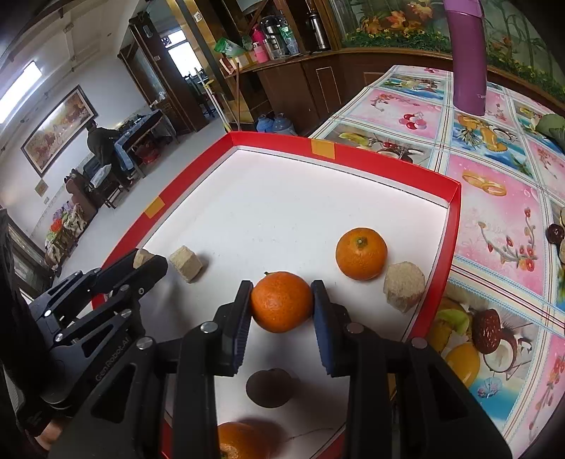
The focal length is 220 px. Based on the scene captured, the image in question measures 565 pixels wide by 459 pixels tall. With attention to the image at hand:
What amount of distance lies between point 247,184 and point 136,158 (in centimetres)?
405.0

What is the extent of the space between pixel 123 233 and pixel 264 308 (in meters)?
2.597

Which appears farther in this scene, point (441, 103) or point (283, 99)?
point (283, 99)

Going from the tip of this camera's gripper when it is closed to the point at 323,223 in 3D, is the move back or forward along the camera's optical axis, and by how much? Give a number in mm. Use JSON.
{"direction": "forward", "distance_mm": 33}

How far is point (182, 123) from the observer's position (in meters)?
3.170

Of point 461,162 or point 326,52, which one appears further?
point 326,52

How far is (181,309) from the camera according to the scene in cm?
15.2

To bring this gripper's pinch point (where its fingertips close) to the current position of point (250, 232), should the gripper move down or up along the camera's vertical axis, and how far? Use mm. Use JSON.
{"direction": "up", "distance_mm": 37}

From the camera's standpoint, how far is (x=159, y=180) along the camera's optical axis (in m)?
2.439

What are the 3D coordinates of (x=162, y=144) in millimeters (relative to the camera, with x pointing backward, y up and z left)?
(-3430, 1667, 2213)

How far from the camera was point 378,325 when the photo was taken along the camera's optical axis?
110 mm

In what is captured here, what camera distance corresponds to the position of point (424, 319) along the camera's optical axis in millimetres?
87

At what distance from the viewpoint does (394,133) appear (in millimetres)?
219

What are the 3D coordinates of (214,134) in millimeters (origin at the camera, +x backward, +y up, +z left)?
(-2700, 1366, 906)

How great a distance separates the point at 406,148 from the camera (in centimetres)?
19.9

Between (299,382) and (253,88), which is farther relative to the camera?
(253,88)

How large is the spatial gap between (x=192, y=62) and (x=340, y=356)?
5089 mm

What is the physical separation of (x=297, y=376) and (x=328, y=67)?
1463mm

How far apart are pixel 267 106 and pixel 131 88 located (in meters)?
3.822

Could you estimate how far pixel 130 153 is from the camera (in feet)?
9.231

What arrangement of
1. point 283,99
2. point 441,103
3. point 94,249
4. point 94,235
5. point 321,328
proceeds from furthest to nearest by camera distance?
1. point 94,235
2. point 94,249
3. point 283,99
4. point 441,103
5. point 321,328

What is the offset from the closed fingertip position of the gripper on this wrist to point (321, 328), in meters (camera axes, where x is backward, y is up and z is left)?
(0.041, -0.005, -0.017)

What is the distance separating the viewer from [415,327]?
93 mm

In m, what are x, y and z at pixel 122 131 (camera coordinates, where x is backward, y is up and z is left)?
(-2.772, 1.781, 2.776)

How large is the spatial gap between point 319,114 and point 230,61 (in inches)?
36.35

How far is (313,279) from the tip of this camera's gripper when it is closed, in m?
0.024

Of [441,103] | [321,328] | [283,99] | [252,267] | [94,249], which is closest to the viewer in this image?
[321,328]
